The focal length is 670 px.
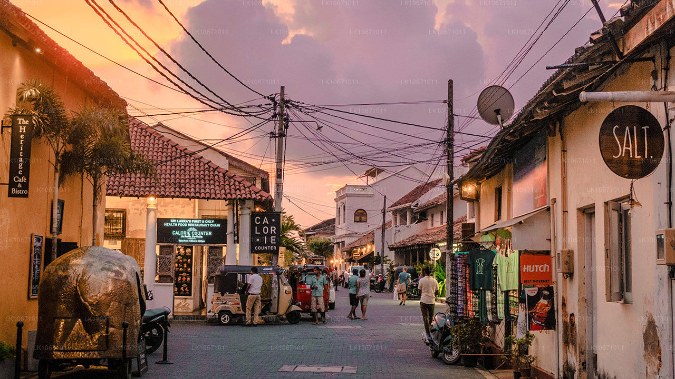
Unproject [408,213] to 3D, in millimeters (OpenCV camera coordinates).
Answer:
(5955, 2015, 56500)

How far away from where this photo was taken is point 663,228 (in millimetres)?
7000

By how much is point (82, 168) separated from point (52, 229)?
1345mm

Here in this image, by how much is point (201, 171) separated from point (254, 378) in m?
15.2

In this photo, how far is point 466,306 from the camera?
551 inches

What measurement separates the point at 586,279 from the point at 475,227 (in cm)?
1047

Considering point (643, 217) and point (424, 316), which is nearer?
point (643, 217)

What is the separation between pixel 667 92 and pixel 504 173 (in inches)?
375

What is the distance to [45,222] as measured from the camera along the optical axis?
1287cm

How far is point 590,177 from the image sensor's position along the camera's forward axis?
943 cm

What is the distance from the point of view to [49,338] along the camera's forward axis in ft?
34.1

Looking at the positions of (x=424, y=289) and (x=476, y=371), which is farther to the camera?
(x=424, y=289)

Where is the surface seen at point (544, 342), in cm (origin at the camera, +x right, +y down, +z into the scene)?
(366, 272, 1191)

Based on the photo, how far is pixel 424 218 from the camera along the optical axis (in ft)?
170

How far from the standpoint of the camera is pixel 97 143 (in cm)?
1301

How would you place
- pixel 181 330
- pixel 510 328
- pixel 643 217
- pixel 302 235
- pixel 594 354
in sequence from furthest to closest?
1. pixel 302 235
2. pixel 181 330
3. pixel 510 328
4. pixel 594 354
5. pixel 643 217

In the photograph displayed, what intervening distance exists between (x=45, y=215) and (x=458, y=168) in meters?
40.5

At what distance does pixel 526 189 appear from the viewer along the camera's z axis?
13.4 meters

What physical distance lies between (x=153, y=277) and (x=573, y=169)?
17.3 meters

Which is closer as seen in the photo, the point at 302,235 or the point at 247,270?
the point at 247,270

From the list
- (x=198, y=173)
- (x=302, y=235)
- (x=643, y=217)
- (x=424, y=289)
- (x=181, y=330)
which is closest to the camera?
(x=643, y=217)

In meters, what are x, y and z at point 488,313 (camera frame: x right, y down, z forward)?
(3.00, 2.47, 13.35)

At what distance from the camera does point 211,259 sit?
2716 cm
